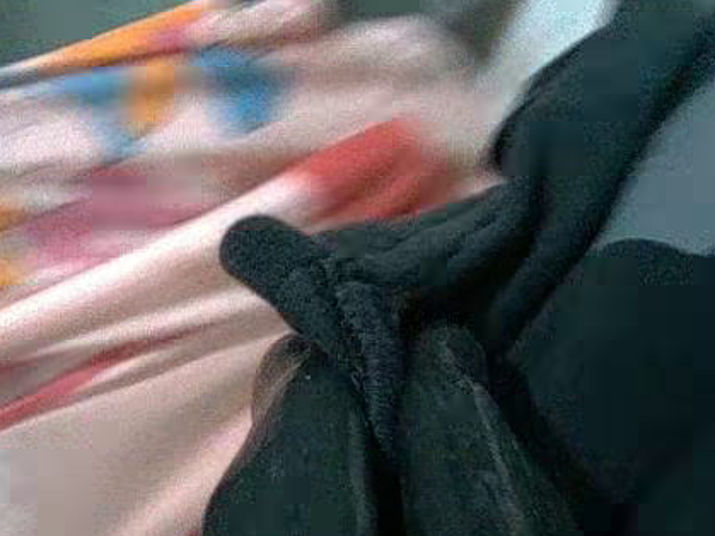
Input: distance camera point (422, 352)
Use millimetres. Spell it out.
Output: Seventy-six millimetres.
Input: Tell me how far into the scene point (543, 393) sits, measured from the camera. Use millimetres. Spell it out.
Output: Ninety-four millimetres.
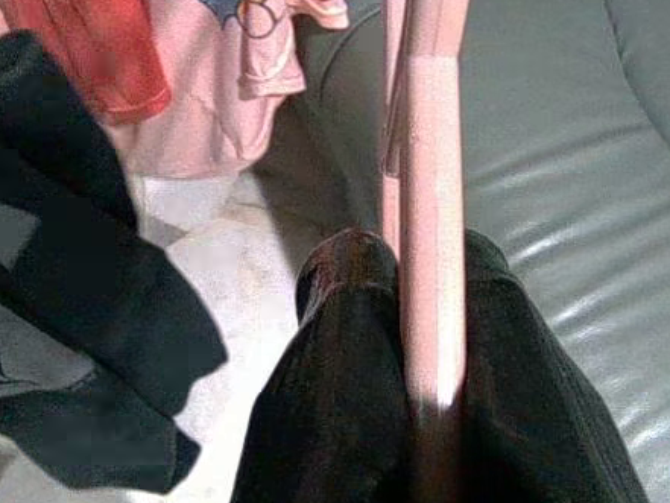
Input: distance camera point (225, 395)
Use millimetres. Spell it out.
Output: Seven hundred forty-four millimetres.
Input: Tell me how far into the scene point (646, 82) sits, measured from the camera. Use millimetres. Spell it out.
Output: Four hundred eighty millimetres.
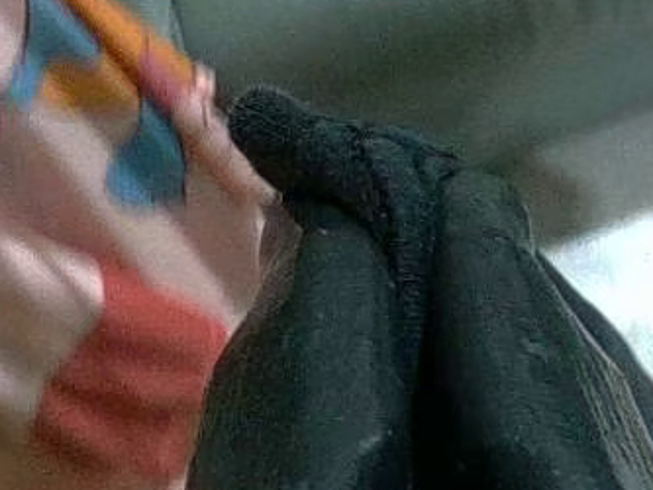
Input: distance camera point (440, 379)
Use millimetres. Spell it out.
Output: Sixty-five millimetres.
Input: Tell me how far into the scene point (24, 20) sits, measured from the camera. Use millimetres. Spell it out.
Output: Three hundred ninety-three millimetres.
